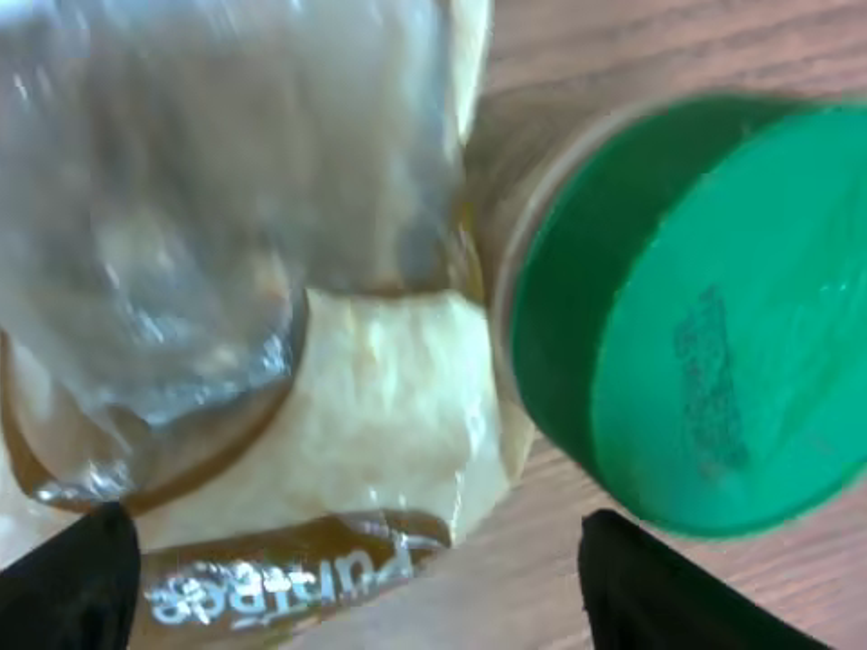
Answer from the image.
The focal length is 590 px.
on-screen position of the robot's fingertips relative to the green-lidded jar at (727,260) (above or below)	below
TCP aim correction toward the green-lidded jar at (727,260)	right by 4.4 centimeters, up by 4.8 centimeters
